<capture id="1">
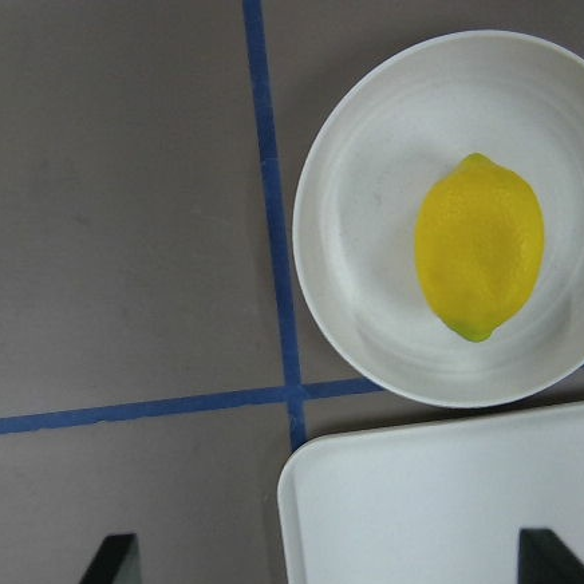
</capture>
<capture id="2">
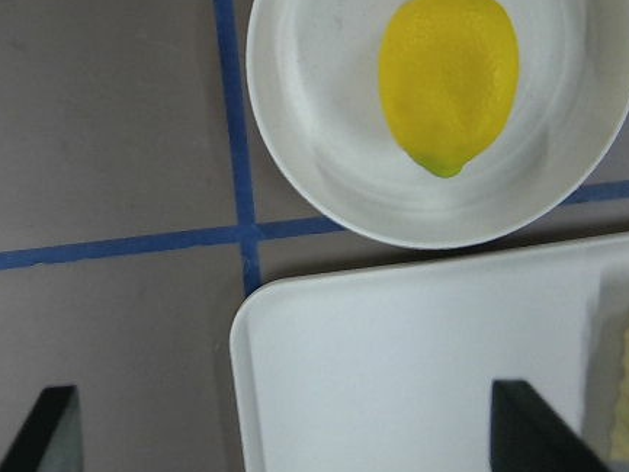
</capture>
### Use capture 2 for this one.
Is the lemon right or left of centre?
Right

